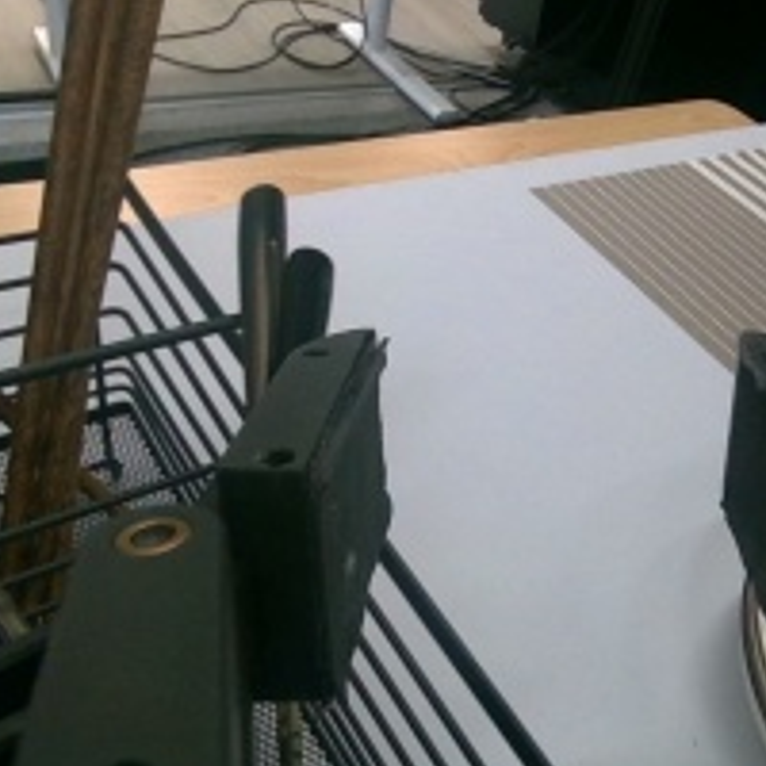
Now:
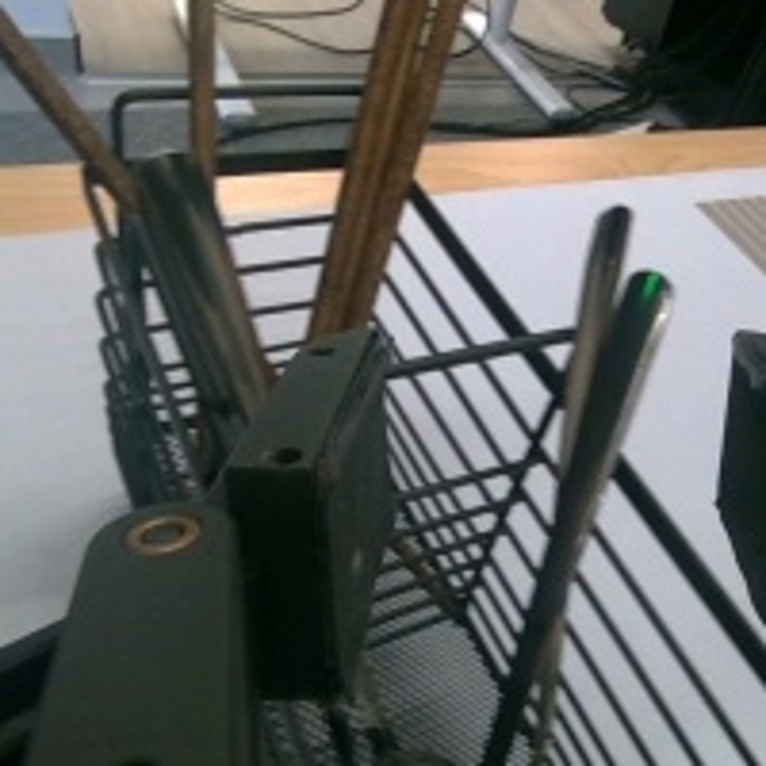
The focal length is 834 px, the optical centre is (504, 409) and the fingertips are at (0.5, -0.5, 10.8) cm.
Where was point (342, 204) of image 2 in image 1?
[49, 214]
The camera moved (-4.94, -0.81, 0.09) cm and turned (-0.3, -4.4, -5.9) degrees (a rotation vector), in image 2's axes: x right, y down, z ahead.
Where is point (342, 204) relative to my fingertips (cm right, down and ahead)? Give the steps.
In image 1: (49, 214)
Lens distortion: small
Corrected for the turn = (49, 214) rotated by (0.3, 4.4, 5.9) degrees = (150, 176)
Shift in x = 150 − 342 = -192 px
Pixels from centre = 150 − 504 = -354 px
Depth = (focal length × move right − pixels from centre × move ahead) ÷ shift = (834 × (-4.94) − (-354) × 0.09) ÷ (-192) = (-4119.96 − (-31.86)) ÷ (-192) = -4088.1 ÷ (-192) = 21.3 cm
Right of the camera = (x − centre x) × depth ÷ focal length = (342 − 504) × 21.3 ÷ 834 = -4.1 cm
Down from the camera = (y − centre y) × depth ÷ focal length = (204 − 409) × 21.3 ÷ 834 = -5.2 cm
Offset = (right, down, depth) − fingertips = (-4.1, -5.2, 21.3) − (0.5, -0.5, 10.8) = (-4.6, -4.7, 10.5) cm
Is that point where the fingertips would close? no
